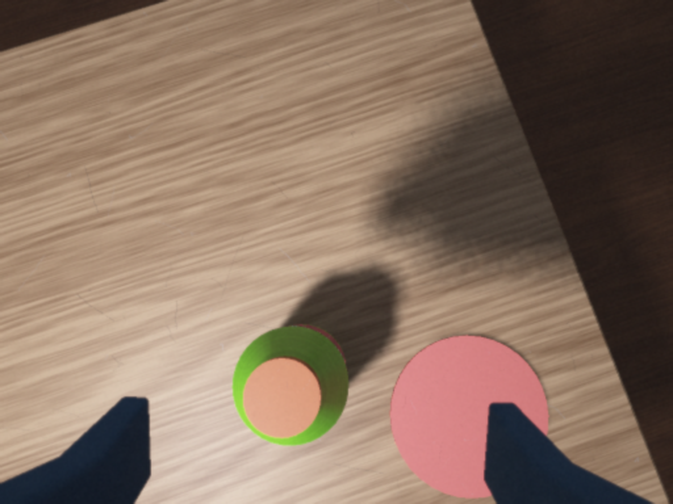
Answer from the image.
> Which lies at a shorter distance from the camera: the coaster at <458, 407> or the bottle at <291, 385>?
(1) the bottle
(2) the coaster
(1) the bottle
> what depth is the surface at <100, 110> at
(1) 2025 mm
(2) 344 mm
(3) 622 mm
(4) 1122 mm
(2) 344 mm
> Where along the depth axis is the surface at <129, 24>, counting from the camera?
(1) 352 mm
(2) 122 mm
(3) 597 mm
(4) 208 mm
(1) 352 mm
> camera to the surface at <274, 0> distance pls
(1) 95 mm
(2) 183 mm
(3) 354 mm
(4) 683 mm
(3) 354 mm
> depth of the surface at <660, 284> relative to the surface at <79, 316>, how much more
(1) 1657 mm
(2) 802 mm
(2) 802 mm
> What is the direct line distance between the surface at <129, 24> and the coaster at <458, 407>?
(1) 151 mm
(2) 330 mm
(2) 330 mm
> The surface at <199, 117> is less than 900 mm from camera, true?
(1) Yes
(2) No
(1) Yes
